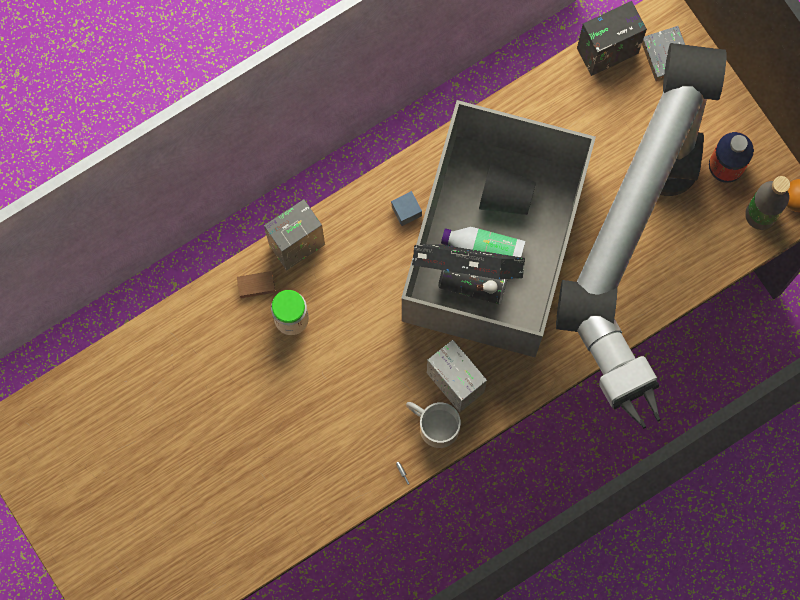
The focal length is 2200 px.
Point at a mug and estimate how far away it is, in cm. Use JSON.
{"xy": [437, 423], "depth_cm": 407.9}
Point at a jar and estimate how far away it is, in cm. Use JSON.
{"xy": [289, 312], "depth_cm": 399.7}
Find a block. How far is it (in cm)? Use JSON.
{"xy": [406, 208], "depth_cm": 412.0}
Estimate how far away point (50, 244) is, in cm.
433.2
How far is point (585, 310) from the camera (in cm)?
387.1
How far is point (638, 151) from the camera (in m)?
3.88
